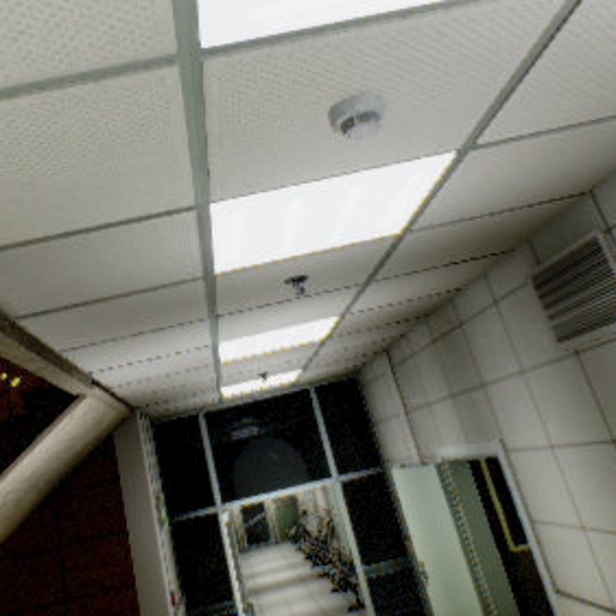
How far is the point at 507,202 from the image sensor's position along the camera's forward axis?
357cm

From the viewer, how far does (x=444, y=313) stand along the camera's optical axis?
21.1 feet

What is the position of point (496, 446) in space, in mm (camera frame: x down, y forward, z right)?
(987, 6071, 1405)

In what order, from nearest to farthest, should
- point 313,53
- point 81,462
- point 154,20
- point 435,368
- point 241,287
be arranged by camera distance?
point 154,20, point 313,53, point 241,287, point 435,368, point 81,462

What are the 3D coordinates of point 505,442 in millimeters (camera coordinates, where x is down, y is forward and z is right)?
(931, 5934, 1439)

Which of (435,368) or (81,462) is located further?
(81,462)

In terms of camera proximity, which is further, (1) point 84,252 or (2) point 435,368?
(2) point 435,368

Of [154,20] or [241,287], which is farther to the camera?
[241,287]

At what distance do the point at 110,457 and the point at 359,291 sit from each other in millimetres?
4417

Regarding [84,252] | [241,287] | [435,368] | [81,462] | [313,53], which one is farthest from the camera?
[81,462]

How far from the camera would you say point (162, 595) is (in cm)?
783

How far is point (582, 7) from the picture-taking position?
1.83 meters

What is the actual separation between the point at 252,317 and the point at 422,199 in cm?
189

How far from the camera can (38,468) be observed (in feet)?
20.6

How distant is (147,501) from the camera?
7981 mm

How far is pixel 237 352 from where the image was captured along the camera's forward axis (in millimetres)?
6087

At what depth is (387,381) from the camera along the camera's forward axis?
8997 millimetres

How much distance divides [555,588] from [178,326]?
10.9ft

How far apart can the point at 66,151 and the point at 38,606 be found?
7127 mm

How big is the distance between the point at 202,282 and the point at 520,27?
214 cm

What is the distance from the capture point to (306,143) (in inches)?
87.0

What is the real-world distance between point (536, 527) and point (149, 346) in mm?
3142

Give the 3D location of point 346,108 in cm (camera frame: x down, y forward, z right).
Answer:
(-58, 197, 10)
